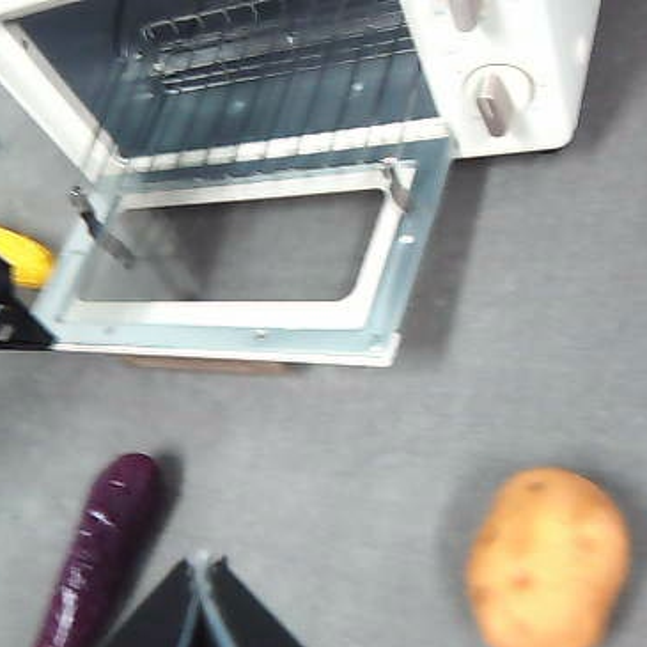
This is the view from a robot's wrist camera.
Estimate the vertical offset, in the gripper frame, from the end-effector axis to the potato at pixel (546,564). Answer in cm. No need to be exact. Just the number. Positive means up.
-11
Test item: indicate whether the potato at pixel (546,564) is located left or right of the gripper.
right
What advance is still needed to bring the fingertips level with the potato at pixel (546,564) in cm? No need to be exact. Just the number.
19
